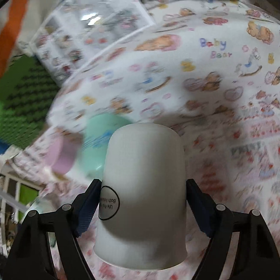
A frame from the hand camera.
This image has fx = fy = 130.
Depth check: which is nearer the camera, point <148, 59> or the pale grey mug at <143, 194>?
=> The pale grey mug at <143, 194>, I think.
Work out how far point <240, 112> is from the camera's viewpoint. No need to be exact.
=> About 15 centimetres from the camera.
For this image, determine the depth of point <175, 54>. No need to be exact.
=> That's 11 centimetres.
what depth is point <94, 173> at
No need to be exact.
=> Around 15 centimetres.
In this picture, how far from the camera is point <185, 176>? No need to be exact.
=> It's 10 centimetres away.
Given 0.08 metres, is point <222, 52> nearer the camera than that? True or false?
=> false
